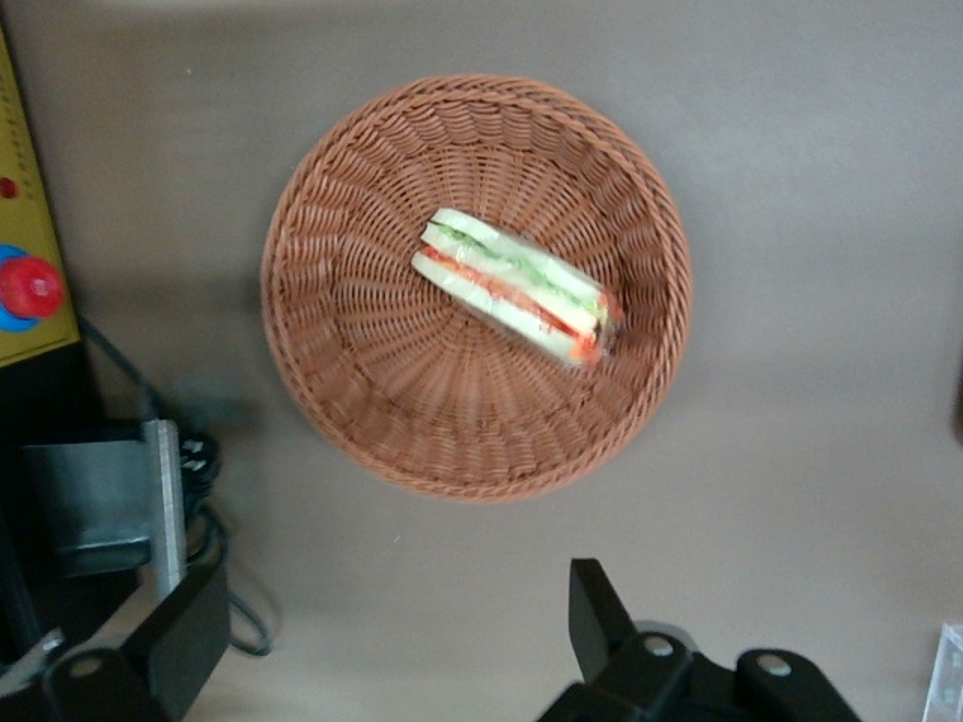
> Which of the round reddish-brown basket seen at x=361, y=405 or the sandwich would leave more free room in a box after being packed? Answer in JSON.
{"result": "the sandwich"}
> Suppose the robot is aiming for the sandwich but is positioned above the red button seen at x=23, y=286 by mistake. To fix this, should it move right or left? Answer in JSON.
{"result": "right"}
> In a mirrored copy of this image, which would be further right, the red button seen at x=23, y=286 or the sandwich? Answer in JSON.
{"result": "the red button"}
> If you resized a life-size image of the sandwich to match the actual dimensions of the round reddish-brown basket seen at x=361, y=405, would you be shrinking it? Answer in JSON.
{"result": "no"}
